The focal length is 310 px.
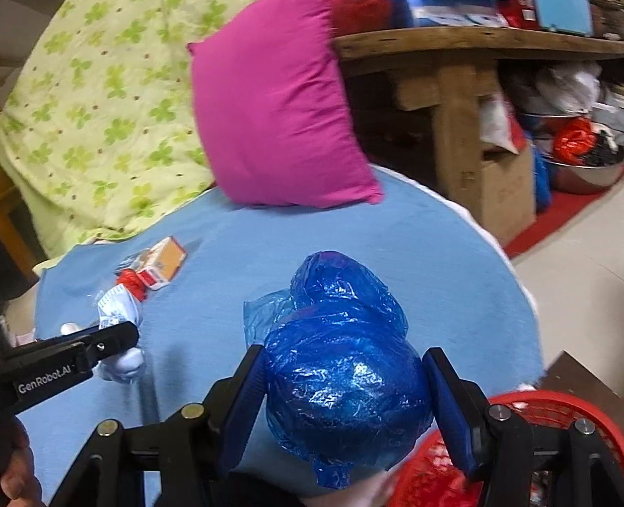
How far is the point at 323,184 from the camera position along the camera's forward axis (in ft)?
1.43

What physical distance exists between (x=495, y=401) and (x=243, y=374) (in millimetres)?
256

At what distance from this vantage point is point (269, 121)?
0.39 metres

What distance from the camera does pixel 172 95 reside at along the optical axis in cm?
93.1

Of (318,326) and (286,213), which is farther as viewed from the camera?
(286,213)

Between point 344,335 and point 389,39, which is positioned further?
point 389,39

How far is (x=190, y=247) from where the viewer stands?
21.56 inches

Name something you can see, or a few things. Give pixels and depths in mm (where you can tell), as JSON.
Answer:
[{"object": "crumpled blue plastic bag", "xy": [345, 382], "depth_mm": 86}, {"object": "red mesh basket", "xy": [589, 413]}, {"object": "metal bowl", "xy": [584, 169], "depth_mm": 780}, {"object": "wooden shelf", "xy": [477, 44], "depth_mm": 411}]

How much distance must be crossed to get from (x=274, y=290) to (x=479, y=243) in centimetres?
25.4

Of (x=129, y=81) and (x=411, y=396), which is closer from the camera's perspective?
(x=411, y=396)

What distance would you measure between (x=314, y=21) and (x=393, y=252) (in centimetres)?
31.1

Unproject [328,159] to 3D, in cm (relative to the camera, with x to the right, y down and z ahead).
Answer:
(2.1, -12.9, 41.0)

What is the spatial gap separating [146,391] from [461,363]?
346 mm

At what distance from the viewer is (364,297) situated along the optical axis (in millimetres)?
115

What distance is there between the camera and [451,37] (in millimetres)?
396

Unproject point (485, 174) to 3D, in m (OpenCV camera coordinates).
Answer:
(0.434, -0.207, 0.676)

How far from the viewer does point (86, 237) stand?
3.162 ft

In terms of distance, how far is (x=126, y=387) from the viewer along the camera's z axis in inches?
12.46
